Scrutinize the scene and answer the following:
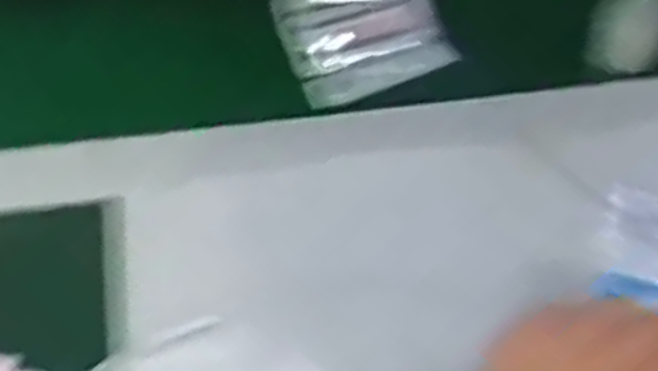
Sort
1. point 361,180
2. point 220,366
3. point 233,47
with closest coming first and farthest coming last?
point 220,366 < point 361,180 < point 233,47

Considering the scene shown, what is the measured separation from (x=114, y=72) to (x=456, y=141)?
1.498 feet

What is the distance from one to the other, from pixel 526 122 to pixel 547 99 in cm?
2.1

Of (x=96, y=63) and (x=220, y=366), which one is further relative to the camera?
(x=96, y=63)

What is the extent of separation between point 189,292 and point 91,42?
0.470 meters

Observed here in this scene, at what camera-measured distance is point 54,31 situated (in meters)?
1.016

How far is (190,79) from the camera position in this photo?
39.72 inches

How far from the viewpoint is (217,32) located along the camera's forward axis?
3.170 feet

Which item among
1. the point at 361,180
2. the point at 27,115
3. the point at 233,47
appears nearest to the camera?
the point at 361,180

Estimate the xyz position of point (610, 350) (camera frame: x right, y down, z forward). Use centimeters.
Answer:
(12.9, 7.5, 48.6)

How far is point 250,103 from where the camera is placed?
3.311 feet

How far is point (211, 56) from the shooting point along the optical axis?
98.4cm

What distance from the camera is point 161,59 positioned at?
1.006 m

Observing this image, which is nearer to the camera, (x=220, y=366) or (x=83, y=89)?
(x=220, y=366)

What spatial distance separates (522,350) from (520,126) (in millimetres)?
256

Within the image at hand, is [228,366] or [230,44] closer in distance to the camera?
[228,366]

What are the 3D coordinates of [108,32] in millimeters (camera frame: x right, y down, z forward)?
(-212, -147, 1005)

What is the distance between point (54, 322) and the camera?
743 mm

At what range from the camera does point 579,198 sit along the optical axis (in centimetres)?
69.5

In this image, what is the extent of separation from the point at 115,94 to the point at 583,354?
673 millimetres

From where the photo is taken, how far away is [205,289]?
0.618 metres

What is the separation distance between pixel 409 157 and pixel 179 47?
37.9cm

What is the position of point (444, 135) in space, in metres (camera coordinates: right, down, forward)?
(0.076, -0.033, 0.693)
